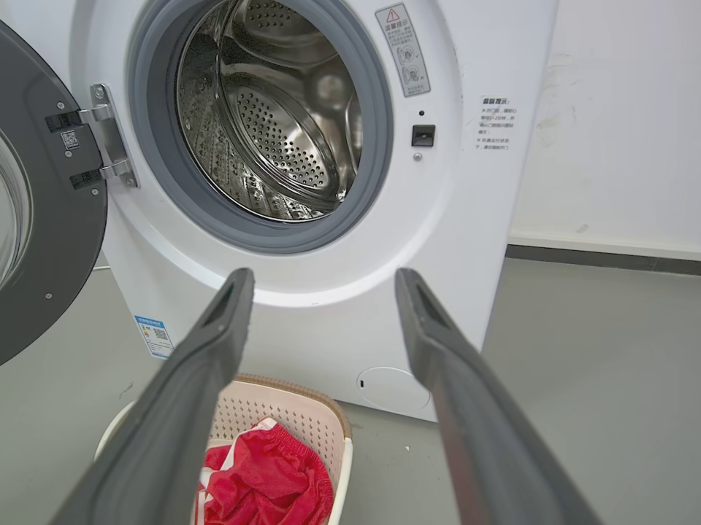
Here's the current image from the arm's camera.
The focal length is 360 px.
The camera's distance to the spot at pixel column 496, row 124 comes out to thirteen inches.
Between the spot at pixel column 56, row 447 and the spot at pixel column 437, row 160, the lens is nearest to the spot at pixel column 437, row 160.
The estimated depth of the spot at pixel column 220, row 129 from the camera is thirty inches.
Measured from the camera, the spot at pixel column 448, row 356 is three inches away.
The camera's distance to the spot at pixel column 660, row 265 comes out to thirty-eight inches.
